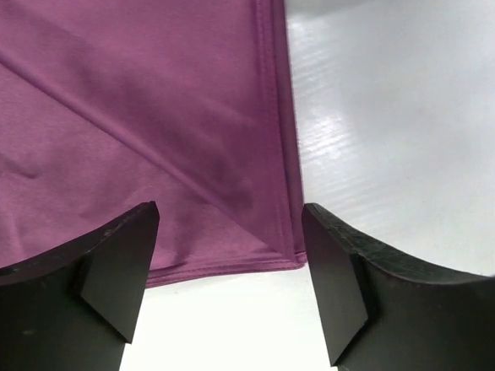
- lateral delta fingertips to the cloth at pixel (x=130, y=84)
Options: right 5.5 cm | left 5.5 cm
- left 5.5 cm
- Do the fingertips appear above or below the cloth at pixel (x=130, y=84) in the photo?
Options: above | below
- below
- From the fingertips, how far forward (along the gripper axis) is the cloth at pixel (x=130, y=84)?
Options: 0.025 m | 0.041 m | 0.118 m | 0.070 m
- 0.070 m
